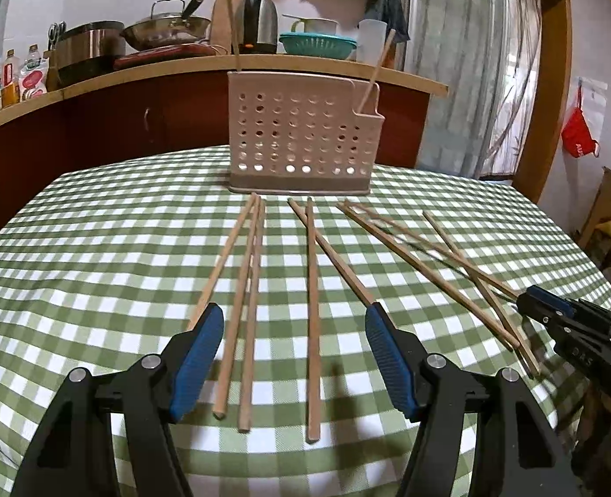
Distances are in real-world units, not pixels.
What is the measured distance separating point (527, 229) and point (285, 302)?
42.6cm

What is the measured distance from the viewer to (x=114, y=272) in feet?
0.621

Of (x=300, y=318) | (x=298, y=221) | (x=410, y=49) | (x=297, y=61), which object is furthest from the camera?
(x=410, y=49)

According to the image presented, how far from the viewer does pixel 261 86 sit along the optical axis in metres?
0.246

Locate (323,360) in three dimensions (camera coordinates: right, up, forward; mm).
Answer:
(12, -69, 157)

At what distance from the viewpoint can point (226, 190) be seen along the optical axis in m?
0.328

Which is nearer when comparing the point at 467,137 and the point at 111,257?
the point at 111,257

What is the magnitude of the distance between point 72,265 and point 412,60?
1.700 m

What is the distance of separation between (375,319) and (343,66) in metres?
0.651

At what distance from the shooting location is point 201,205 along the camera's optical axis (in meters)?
0.294

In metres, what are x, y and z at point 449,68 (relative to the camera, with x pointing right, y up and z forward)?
(0.891, 1.076, 1.192)

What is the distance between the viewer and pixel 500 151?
1.554m

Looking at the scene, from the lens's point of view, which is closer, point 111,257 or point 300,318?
point 300,318

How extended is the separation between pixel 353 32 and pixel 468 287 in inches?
47.65

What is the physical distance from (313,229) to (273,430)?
0.183 metres

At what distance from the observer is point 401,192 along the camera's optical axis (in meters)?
0.374

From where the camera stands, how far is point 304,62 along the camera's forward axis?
53.6cm

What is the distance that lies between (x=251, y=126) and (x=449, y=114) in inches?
63.85

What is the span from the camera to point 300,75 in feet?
0.788

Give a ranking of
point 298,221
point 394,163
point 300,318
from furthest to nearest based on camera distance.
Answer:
1. point 394,163
2. point 298,221
3. point 300,318

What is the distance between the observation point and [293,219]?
28.5 cm

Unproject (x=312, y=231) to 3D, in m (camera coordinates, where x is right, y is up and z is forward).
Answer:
(0.007, 0.016, 0.258)

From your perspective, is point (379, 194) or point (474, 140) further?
point (474, 140)
